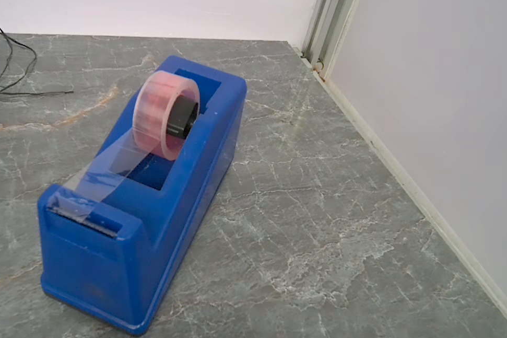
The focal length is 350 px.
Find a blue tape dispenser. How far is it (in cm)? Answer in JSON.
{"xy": [140, 191], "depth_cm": 17.4}
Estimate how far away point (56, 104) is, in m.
0.306
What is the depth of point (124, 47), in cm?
39.9
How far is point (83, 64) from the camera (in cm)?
36.2
